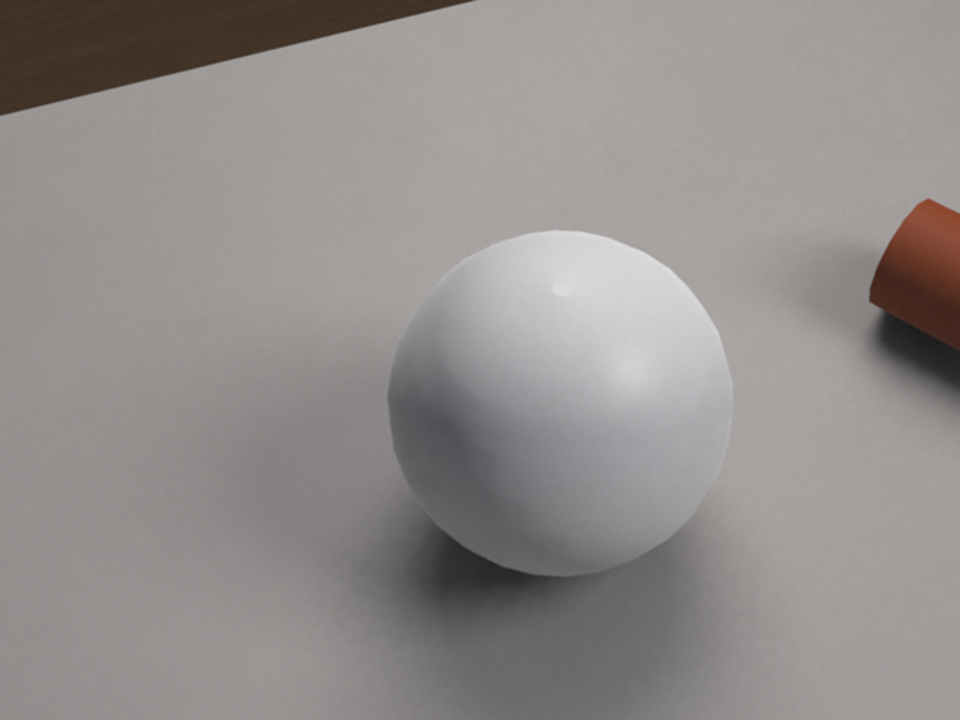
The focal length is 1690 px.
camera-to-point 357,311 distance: 36.3 cm
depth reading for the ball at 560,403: 27.6 cm
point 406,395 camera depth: 29.2 cm
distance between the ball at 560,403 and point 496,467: 1.5 cm
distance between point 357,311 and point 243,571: 6.8 cm
